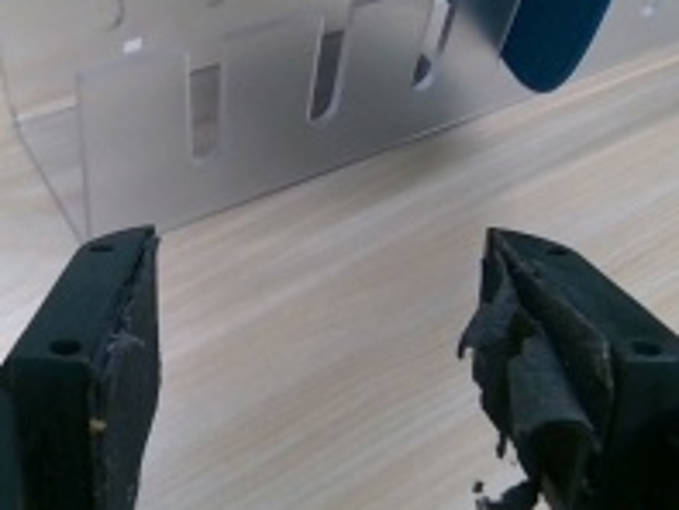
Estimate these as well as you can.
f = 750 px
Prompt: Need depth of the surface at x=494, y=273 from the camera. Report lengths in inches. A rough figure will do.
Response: 4 in

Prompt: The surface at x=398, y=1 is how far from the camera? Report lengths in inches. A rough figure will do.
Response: 8 in

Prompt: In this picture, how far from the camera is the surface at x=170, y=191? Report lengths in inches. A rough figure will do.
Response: 8 in

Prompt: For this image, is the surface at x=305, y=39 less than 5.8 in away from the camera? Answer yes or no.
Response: no

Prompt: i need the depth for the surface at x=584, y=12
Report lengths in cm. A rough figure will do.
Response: 22 cm

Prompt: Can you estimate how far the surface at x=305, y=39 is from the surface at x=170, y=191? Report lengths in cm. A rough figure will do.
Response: 6 cm

